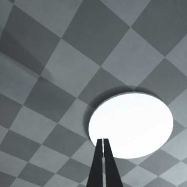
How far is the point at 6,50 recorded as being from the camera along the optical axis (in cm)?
13.9

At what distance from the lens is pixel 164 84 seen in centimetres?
14.6

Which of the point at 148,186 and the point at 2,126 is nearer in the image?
the point at 2,126

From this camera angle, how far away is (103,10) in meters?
0.12

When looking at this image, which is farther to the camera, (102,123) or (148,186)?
(148,186)

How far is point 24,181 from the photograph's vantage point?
23.6 centimetres

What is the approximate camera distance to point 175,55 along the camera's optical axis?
132 millimetres

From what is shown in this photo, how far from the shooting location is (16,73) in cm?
14.9

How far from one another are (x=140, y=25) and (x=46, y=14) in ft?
0.26

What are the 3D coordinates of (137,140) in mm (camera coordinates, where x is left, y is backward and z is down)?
(-56, -179, 59)

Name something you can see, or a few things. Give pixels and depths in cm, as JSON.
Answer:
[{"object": "coaster", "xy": [131, 124], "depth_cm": 16.8}]

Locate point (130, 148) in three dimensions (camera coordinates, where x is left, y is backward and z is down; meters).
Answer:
(-0.049, -0.187, 0.073)

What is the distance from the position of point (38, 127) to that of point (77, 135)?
0.05 metres

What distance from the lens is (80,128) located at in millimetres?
179

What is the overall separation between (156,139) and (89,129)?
8.6cm

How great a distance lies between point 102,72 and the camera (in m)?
0.14

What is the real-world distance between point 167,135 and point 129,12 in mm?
145
